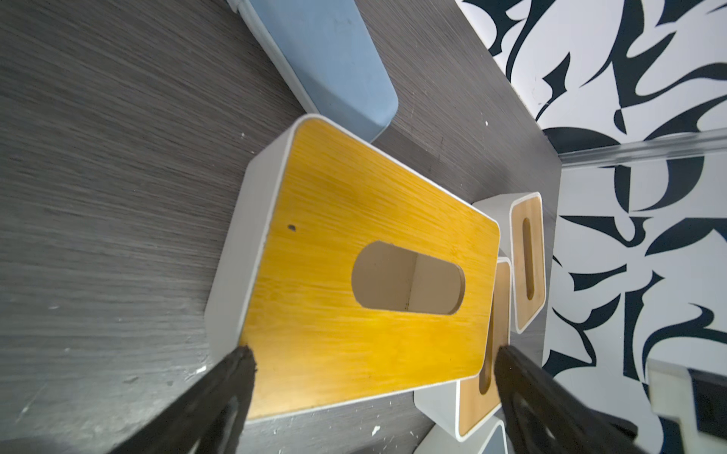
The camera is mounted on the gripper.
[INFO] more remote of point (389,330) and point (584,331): Point (584,331)
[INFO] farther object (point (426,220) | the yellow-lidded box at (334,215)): Point (426,220)
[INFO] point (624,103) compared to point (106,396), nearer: Point (106,396)
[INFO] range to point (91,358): 14cm
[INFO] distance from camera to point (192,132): 17cm
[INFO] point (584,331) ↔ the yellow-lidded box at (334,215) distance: 75cm
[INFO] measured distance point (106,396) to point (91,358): 2cm
